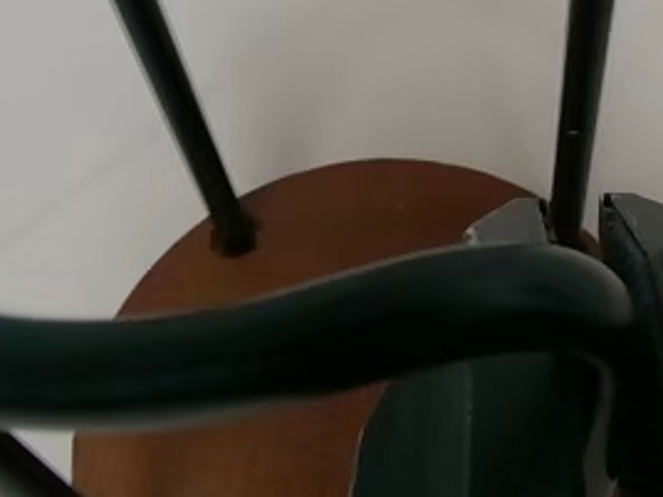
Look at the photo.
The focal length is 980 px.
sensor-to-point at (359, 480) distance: 0.067 meters
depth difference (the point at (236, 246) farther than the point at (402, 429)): 0.099 meters
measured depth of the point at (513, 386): 0.067 meters
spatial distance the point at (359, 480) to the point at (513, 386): 0.012 meters
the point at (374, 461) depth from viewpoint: 0.068 meters
